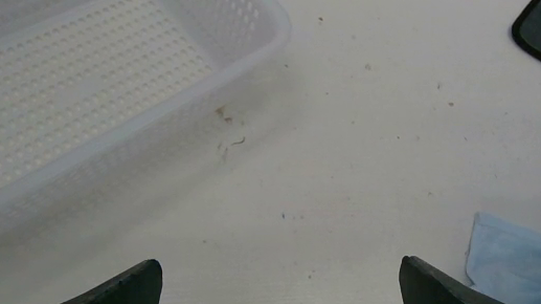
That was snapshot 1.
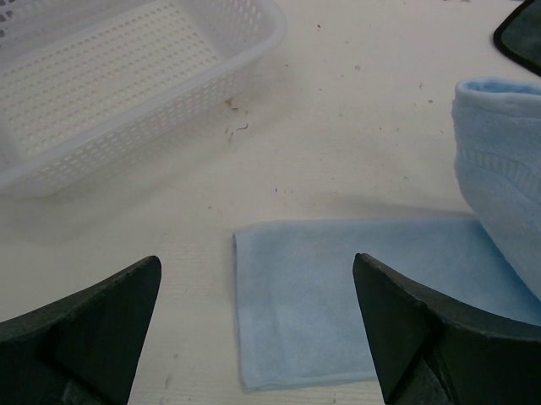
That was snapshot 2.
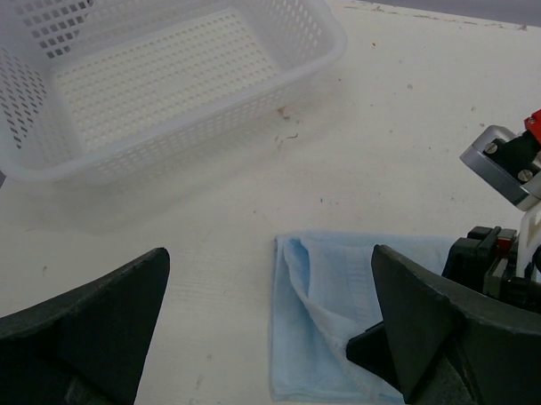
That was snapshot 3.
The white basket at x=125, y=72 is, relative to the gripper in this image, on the left.
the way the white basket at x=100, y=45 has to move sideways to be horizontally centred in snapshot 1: right.
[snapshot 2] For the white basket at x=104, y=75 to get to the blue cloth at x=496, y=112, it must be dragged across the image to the right.
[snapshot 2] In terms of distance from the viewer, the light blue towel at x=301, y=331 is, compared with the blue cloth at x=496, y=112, farther.
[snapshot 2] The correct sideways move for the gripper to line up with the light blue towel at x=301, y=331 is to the right.
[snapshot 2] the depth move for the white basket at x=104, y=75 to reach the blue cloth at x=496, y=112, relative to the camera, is closer
